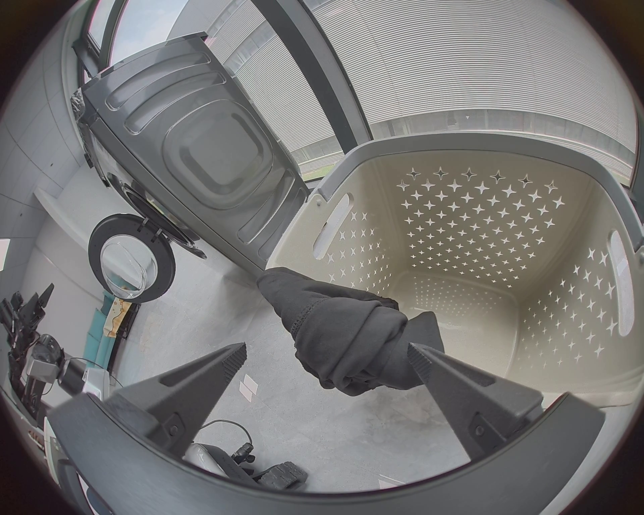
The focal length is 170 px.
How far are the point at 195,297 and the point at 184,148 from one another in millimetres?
1024

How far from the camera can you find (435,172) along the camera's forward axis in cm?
20.7

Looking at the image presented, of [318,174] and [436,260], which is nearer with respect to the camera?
[436,260]

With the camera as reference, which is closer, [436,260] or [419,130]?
[436,260]

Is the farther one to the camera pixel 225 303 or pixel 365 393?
pixel 225 303

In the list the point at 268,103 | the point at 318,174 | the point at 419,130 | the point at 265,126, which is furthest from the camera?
the point at 318,174

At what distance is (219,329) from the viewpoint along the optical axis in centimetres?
69.2

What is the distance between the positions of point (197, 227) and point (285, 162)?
35.2cm

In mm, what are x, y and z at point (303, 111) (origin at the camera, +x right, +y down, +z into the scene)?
(-81, -633, 621)

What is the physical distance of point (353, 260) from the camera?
29.0 cm

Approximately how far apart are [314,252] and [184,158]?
1.207 feet

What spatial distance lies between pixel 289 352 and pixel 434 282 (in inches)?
17.79

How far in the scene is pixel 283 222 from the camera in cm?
54.7

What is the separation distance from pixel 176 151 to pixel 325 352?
46.0 centimetres

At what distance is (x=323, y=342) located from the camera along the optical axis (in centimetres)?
10.7

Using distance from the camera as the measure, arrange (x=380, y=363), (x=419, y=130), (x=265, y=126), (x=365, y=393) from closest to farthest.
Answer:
(x=380, y=363) → (x=365, y=393) → (x=265, y=126) → (x=419, y=130)

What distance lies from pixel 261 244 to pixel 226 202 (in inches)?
6.02

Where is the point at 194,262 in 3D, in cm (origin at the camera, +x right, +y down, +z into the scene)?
(-111.7, 4.7, 132.5)

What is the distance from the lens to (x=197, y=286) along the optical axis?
3.430 feet

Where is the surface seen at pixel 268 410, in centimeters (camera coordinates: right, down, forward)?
(-15.7, 45.0, 39.4)

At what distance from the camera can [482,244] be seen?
24.8 centimetres

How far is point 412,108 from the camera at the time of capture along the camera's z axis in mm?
457

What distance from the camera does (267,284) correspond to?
14.4cm
